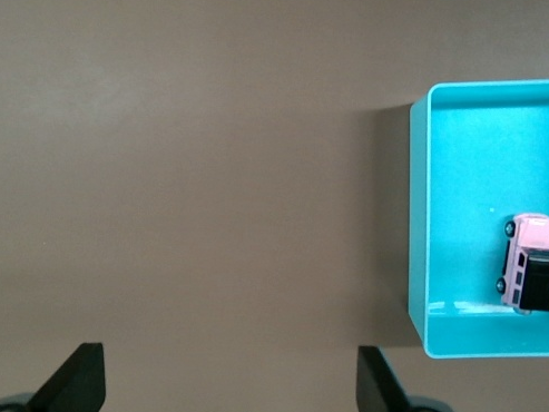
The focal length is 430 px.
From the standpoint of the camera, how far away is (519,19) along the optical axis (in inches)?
22.15

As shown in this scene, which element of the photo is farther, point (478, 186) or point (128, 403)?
point (128, 403)

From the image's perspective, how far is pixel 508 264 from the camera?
59.5cm

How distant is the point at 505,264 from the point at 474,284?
0.159ft

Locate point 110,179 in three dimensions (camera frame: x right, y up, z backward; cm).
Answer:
(-23.2, 3.7, -60.2)

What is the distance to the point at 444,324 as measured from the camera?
600mm

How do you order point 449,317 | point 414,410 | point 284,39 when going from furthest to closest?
1. point 449,317
2. point 284,39
3. point 414,410

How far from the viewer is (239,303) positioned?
62.3 centimetres

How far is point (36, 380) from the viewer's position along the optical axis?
0.647m

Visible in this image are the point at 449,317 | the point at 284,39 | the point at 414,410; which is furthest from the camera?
the point at 449,317

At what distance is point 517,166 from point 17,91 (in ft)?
2.291

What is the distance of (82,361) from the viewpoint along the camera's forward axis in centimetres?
13.4

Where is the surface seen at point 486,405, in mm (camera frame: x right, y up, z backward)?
(309, -292, -638)

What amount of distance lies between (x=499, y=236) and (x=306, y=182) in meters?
0.278

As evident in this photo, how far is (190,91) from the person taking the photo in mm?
583

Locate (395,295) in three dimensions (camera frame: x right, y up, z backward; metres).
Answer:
(0.172, -0.127, -0.618)

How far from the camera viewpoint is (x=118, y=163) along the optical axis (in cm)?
59.9

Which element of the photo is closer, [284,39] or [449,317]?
[284,39]

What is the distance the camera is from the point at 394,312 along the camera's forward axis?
0.621 m

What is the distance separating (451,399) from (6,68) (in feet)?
2.603

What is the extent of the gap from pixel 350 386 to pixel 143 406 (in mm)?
313

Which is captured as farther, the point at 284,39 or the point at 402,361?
the point at 402,361

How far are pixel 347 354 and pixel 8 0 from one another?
2.257 ft
